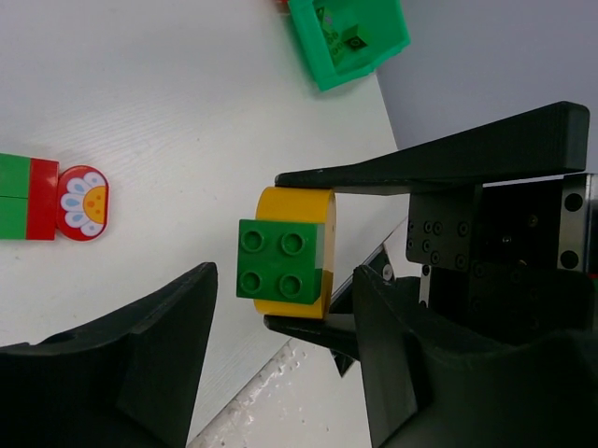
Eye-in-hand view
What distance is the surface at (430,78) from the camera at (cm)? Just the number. 63.6
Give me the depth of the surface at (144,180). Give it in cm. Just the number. 36.5
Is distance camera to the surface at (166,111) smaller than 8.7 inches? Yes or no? No
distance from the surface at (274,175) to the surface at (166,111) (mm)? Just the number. 157
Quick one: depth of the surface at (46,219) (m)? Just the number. 0.281
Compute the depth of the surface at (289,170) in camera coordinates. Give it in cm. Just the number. 50.2
